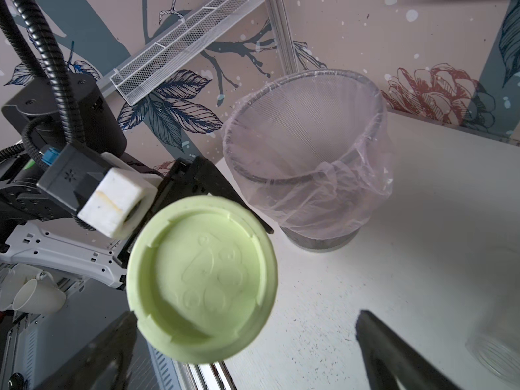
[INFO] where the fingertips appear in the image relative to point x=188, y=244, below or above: Below.
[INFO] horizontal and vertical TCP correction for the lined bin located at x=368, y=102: 17.5 cm right; 5.6 cm up.
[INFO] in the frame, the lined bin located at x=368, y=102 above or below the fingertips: Above.
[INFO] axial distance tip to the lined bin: 27.9 cm.
